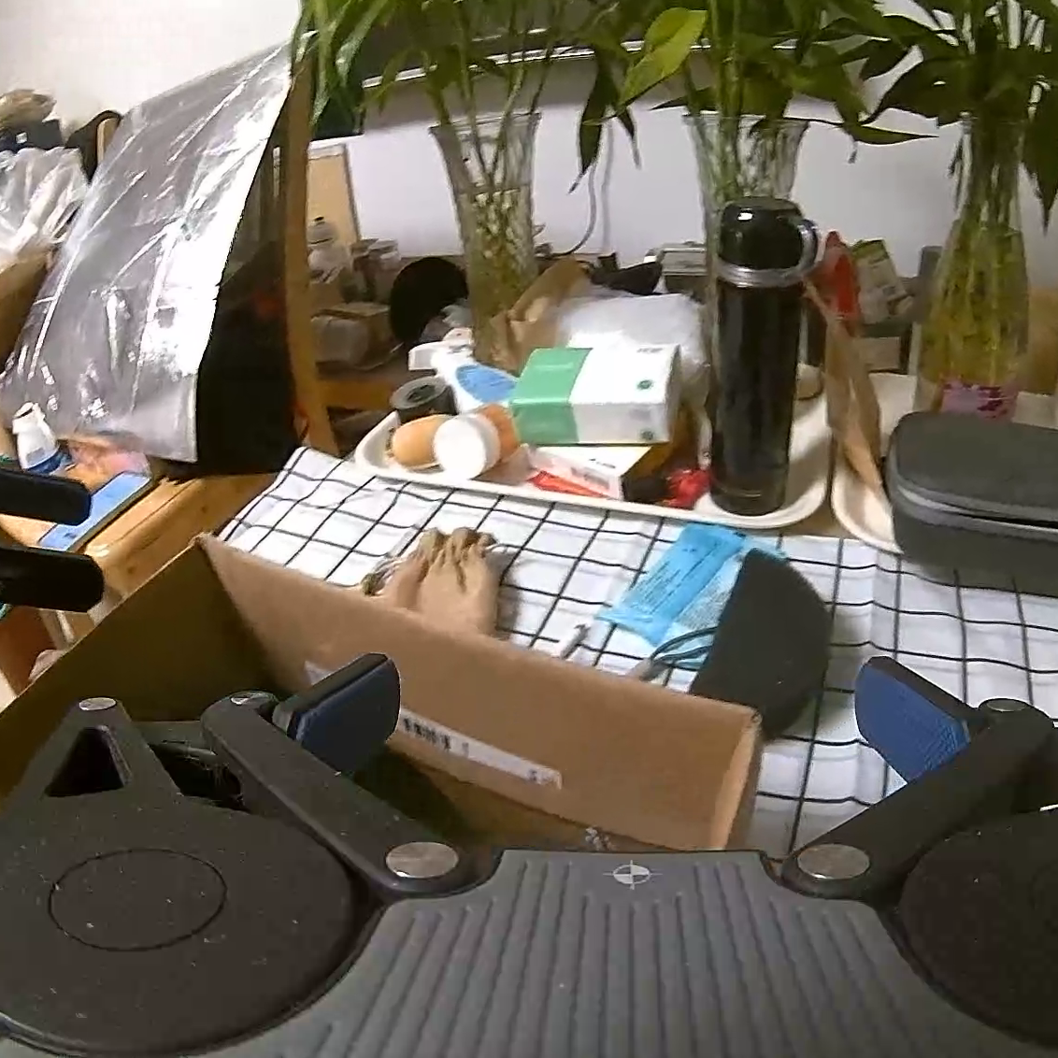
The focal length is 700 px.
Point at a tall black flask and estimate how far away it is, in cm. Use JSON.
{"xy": [767, 246], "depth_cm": 44.1}
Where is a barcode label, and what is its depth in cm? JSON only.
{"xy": [445, 739], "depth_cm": 25.9}
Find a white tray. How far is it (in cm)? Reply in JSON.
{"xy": [793, 507], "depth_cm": 55.6}
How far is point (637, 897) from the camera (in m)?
0.053
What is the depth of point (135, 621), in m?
0.249
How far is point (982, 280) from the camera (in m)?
0.554
